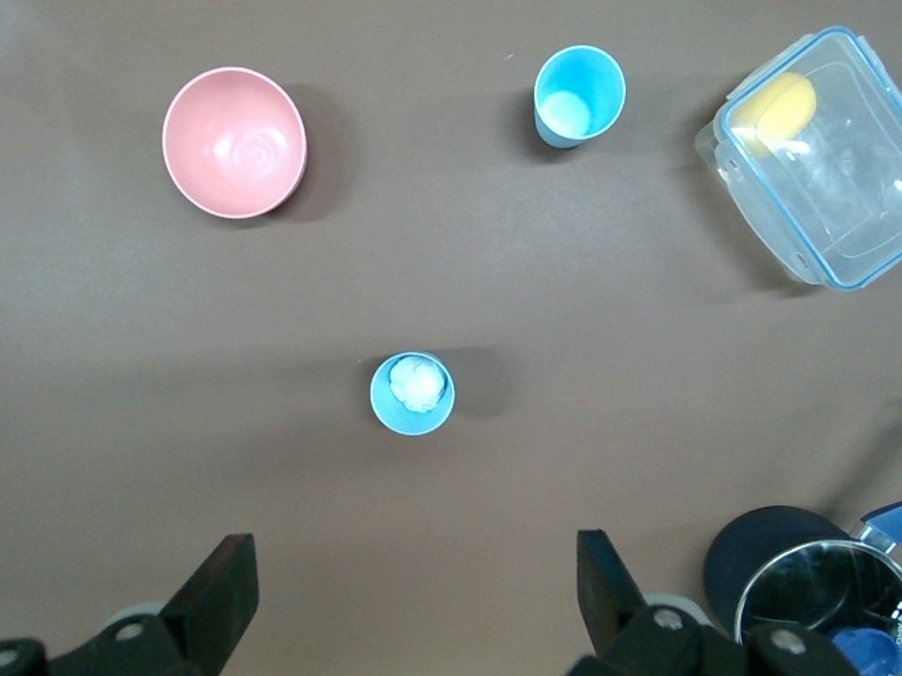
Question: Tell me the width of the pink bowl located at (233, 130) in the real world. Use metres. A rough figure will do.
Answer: 0.13

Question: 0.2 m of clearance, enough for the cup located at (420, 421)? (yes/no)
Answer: Yes.

